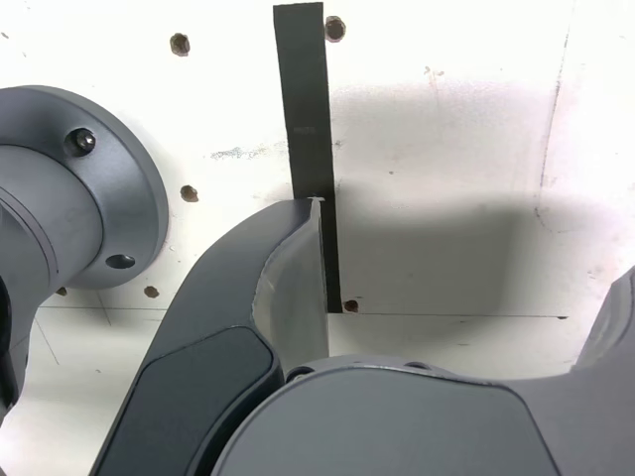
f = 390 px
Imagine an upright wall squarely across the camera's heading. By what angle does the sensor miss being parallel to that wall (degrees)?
61°.
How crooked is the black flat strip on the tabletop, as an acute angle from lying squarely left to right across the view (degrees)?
85°.
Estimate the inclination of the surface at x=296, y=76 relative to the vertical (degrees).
90°.
